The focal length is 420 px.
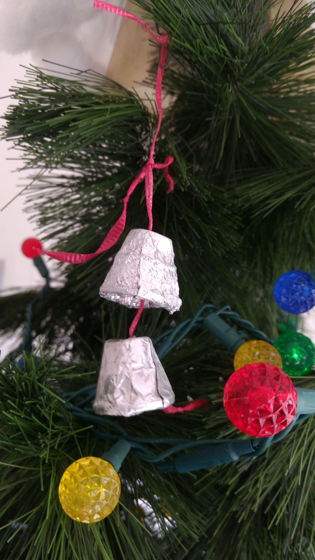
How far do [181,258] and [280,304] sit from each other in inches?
3.7

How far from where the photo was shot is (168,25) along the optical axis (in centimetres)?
27

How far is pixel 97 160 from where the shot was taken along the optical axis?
0.36m

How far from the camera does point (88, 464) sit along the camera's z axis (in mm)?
241

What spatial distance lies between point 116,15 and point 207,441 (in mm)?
339

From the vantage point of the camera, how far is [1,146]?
0.62 m

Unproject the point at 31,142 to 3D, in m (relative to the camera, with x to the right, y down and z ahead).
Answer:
(-0.09, -0.10, 0.32)

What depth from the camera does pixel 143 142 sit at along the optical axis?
0.35 metres

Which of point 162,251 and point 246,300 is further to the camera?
point 246,300

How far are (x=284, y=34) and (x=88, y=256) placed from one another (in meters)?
0.19

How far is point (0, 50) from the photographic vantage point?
36cm

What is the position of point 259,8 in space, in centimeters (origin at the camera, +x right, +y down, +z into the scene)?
(7, -20, 31)

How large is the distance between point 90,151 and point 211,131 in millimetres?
104

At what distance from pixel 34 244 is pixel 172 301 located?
30 cm

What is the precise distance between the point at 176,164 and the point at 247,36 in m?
0.10

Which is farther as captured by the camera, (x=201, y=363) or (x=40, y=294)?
(x=40, y=294)

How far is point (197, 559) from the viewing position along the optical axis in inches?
11.6

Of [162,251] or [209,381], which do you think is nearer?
[162,251]

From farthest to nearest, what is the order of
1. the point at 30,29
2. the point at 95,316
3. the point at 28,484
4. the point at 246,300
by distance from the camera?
1. the point at 95,316
2. the point at 246,300
3. the point at 30,29
4. the point at 28,484

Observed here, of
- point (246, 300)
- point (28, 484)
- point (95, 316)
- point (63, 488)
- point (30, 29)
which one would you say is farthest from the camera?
point (95, 316)

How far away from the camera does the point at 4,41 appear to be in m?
0.35

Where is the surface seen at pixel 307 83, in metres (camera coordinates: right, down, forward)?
(0.11, -0.15, 0.32)

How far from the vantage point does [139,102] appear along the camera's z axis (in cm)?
34
